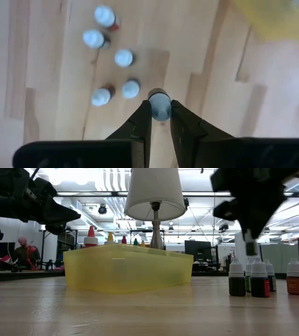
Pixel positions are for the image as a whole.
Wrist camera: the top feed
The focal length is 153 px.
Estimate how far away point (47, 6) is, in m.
0.18
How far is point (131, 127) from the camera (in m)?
0.07
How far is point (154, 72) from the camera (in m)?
0.19
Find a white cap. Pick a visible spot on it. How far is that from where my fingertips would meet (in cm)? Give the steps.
Where the fingertips would meet: pixel (163, 110), depth ≈ 10.9 cm
White cap: pixel (160, 99), depth ≈ 10.5 cm
Forward = object depth - fingertip depth = 10.5 - 10.9 = -0.4 cm
Right of the fingertips ≈ -0.2 cm
Down from the fingertips ≈ -0.8 cm
Total distance = √(forward² + right² + down²) = √((-0.4)² + (-0.2)² + (-0.8)²) = 0.9 cm
